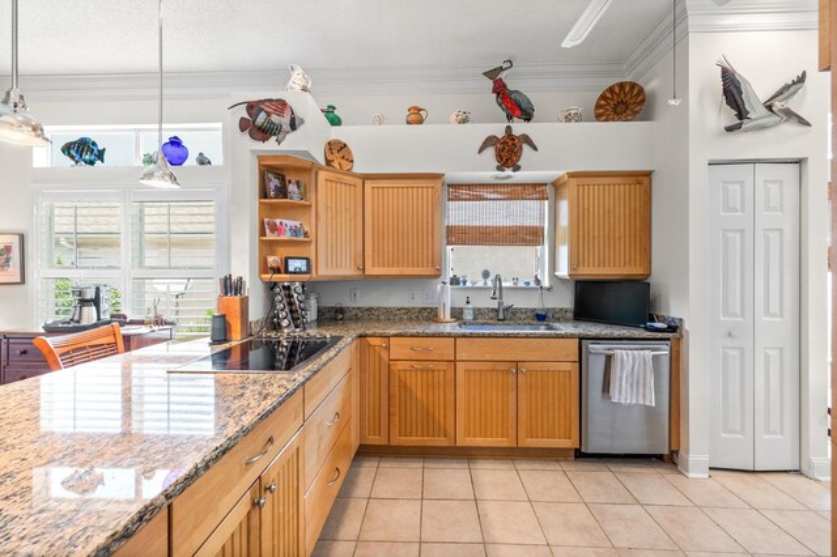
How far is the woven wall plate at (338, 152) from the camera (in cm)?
313.5
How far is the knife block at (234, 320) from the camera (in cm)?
248.2
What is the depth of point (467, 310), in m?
3.502
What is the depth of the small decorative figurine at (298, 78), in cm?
279.7
